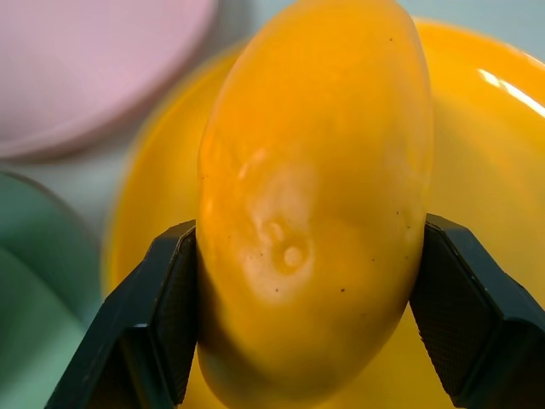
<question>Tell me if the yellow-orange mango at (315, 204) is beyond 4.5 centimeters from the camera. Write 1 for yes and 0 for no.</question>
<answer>1</answer>
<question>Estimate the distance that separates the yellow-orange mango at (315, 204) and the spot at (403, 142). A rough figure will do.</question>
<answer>Approx. 2 centimeters</answer>
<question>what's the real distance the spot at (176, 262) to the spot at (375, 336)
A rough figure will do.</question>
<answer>Approx. 4 centimeters</answer>
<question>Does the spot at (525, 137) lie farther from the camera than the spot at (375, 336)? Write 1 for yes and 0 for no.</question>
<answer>1</answer>
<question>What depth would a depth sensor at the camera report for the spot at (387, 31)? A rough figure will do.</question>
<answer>Approx. 8 centimeters</answer>
